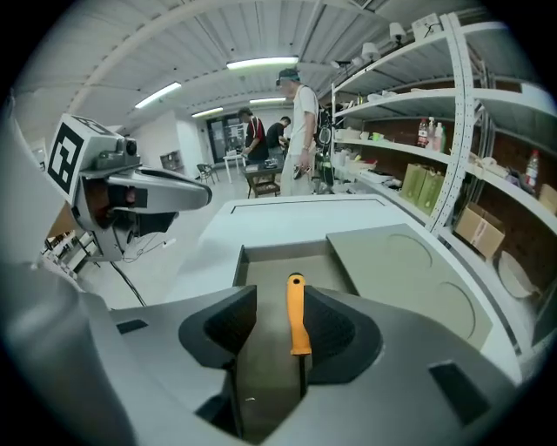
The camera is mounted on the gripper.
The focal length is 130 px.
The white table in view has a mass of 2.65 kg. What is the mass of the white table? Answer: The white table has a mass of 2.65 kg.
Quick one: how much further out is the open grey box located at (271, 260) than the point located at (298, 313)? Answer: 9.2 cm
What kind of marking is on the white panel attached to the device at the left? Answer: A black-and-white square marker pattern
How far off is point (267, 283) from whoever took this picture? Answer: 18.4 cm
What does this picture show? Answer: A gripper's dark fingers are around an orange-handled tool over an open grey box on a white table, with people and storage shelves in the background.
What's the z-distance of point (218, 164) from the camera? Answer: 556.5 cm
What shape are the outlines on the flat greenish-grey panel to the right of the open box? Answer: They are curved, like circles or arcs.
Is the gap between the camera and point (203, 286) smaller than 8 cm? True or false? Answer: false
